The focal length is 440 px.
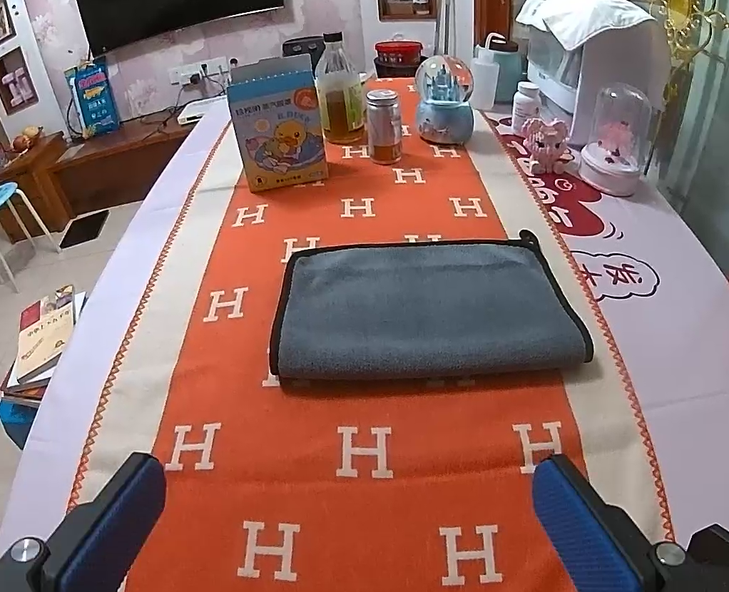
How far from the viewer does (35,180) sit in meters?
1.854

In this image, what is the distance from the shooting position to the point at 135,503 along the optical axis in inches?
3.36

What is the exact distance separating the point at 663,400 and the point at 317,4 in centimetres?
228.0

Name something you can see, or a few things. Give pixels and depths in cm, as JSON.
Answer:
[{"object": "orange H-patterned runner", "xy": [369, 536], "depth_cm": 29.3}]

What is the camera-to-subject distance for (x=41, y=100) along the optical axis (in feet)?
6.334

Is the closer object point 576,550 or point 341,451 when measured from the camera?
point 576,550

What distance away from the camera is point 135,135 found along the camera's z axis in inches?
78.93

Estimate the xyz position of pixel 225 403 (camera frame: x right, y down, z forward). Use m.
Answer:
(-0.129, 0.098, 0.384)

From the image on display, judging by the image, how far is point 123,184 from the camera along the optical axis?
2.097 metres

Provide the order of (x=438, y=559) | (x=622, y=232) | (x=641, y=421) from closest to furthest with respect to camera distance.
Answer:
(x=438, y=559) < (x=641, y=421) < (x=622, y=232)

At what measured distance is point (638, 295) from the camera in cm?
45.8

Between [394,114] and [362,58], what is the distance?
173.5cm

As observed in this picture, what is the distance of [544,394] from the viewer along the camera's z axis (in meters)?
0.372

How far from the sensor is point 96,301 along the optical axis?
0.502 meters

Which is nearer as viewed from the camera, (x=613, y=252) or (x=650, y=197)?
(x=613, y=252)

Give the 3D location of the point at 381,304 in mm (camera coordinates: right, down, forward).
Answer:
(18, 9, 446)

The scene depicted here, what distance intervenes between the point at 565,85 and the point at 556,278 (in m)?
0.431

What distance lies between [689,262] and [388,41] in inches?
76.32
